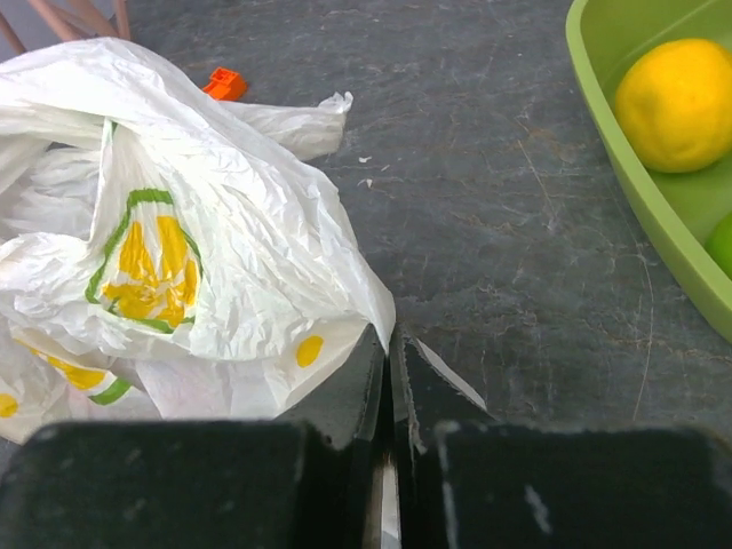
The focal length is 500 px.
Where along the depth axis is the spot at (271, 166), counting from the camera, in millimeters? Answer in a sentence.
The spot at (271, 166) lies at roughly 149 millimetres from the camera.

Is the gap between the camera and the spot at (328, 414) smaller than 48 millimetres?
no

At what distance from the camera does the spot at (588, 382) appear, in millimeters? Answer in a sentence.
The picture puts the spot at (588, 382) at a depth of 264 millimetres.

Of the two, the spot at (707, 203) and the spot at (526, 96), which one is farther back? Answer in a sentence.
In this photo, of the spot at (707, 203) and the spot at (526, 96), the more distant one is the spot at (526, 96).

